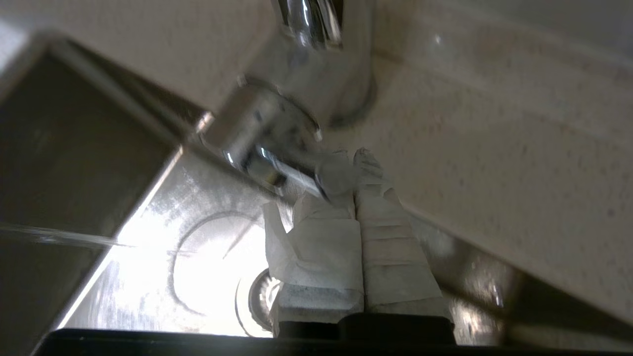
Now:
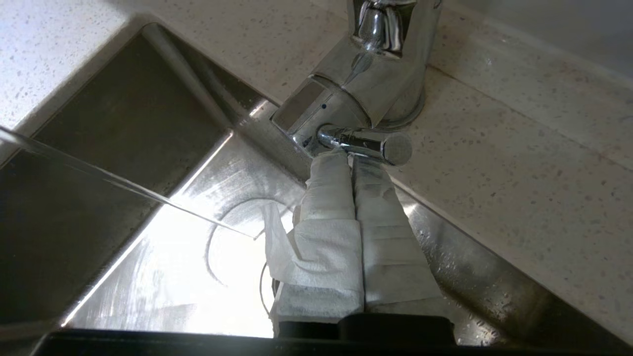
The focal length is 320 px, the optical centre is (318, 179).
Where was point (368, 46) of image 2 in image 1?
[302, 41]
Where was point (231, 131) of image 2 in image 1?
[180, 147]
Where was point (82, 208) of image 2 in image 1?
[15, 260]
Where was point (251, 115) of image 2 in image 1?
[197, 129]
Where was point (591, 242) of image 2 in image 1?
[566, 217]
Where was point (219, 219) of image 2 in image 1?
[179, 245]
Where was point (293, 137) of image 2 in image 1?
[229, 156]
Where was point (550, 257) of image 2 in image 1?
[529, 240]
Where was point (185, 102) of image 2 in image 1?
[121, 123]
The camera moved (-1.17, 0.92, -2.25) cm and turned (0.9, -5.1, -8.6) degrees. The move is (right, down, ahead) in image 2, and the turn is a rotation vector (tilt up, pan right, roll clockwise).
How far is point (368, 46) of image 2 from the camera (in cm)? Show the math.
Match in image 1: (302, 41)
Lens distortion: small
With the camera's turn undone = (302, 41) rotated by (-0.9, 5.1, 8.6) degrees = (351, 48)
Disparity in x = 351 - 368 = -17 px
Pixels from centre = 351 - 318 = 33 px
Depth = (focal length * move right - pixels from centre * move ahead) / disparity = (320 * (-1.17) - 33 * (-2.25)) / (-17) = (-374.4 - (-74.25)) / (-17) = -300.15 / (-17) = 17.7 cm
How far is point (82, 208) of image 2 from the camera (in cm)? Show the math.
Match in image 1: (15, 260)
Lens distortion: small
With the camera's turn undone = (15, 260) rotated by (-0.9, 5.1, 8.6) degrees = (56, 218)
Disparity in x = 56 - 82 = -26 px
Pixels from centre = 56 - 318 = -262 px
Depth = (focal length * move right - pixels from centre * move ahead) / disparity = (320 * (-1.17) - (-262) * (-2.25)) / (-26) = (-374.4 - 589.5) / (-26) = -963.9 / (-26) = 37.1 cm
